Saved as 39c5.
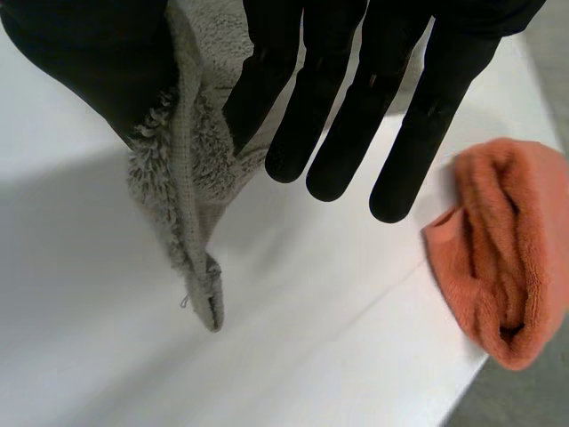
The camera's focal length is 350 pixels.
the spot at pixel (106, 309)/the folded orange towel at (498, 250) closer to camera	spot at pixel (106, 309)
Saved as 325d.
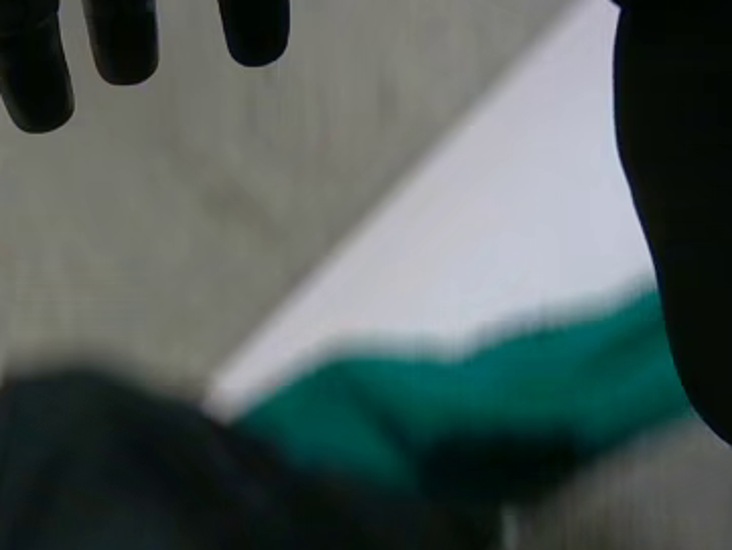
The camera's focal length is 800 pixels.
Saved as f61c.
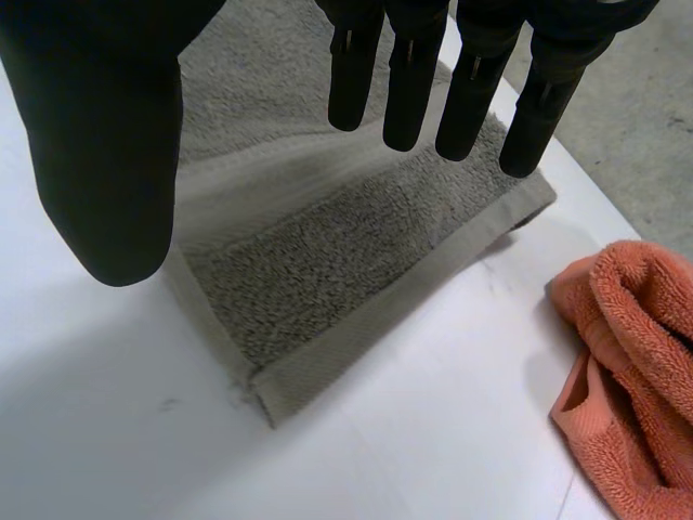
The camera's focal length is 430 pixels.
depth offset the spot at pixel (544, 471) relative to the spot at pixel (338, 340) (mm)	29
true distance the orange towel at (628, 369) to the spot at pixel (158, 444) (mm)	235
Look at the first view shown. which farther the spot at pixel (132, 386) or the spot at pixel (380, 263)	spot at pixel (380, 263)
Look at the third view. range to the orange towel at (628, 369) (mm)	230
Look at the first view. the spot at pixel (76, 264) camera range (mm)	167
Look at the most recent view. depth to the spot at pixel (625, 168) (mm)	537
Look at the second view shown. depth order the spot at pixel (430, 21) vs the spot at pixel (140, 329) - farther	spot at pixel (430, 21)
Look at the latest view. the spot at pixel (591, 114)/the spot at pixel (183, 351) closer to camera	spot at pixel (183, 351)
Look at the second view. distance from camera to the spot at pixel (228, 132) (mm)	709
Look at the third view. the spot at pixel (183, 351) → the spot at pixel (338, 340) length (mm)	61
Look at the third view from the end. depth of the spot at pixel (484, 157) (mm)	295
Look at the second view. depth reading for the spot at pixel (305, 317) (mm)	665
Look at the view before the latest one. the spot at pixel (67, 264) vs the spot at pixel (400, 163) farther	spot at pixel (400, 163)
